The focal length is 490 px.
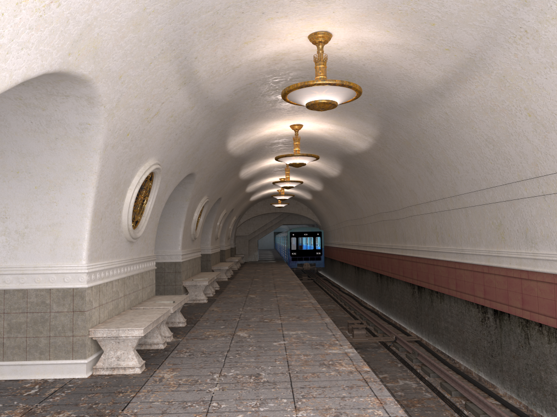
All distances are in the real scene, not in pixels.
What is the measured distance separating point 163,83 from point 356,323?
31.3 feet

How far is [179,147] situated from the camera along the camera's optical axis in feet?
25.7

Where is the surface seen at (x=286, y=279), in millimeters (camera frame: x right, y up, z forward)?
(274, -2538, 17313)

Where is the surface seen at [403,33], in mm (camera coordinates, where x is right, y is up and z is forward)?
(1478, 2074, 5746)

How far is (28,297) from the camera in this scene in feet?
17.6

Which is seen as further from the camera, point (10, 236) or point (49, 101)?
point (10, 236)

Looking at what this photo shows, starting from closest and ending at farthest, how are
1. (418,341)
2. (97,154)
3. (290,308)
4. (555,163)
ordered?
(97,154) < (555,163) < (290,308) < (418,341)

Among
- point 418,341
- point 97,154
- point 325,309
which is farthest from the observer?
point 325,309

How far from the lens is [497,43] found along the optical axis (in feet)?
16.6

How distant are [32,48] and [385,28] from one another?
398 cm

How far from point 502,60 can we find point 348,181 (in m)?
10.5

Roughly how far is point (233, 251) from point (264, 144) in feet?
57.2

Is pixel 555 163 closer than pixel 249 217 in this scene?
Yes

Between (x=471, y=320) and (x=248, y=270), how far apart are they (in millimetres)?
14442

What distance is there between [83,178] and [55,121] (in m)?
0.72

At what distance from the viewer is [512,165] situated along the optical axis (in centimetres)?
652

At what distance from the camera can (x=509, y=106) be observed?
5.82 metres

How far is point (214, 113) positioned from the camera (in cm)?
785

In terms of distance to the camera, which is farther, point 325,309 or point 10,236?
point 325,309

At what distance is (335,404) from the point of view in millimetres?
4309

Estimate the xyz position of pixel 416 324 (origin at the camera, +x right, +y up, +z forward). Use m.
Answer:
(3.43, -2.87, 12.07)

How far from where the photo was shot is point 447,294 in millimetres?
9979

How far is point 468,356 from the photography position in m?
8.96
